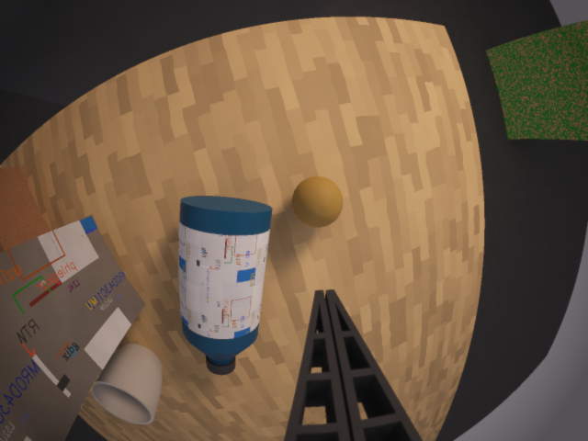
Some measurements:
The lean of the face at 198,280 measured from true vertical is 69 deg.
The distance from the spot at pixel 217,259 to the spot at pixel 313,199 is 82 millimetres.
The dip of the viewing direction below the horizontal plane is 75 deg.
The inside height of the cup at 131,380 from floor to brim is 70 millimetres.
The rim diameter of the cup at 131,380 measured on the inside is 70 millimetres.
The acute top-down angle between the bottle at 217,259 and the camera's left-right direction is 82 deg.
